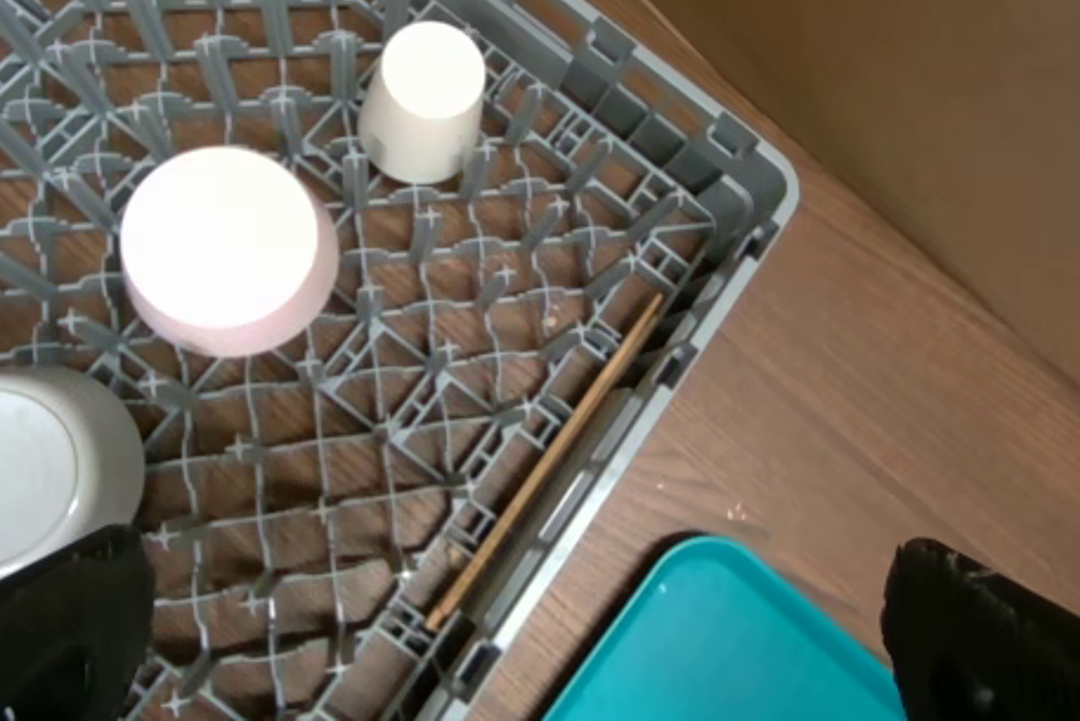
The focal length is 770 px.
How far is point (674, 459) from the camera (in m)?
0.522
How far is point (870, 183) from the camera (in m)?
0.583
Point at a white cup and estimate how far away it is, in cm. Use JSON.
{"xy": [8, 471], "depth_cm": 35.2}
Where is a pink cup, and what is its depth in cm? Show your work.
Position in the image: (228, 232)
Edges: (229, 147), (229, 355)
Apparent span = 355 − 147 = 208 px
Real span ≈ 11.1 cm
Depth = focal length × real span / apparent span = 770 × 11.1 / 208 = 41.1 cm
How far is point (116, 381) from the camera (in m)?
0.445
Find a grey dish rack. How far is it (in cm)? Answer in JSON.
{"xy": [154, 10], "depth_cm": 47.9}
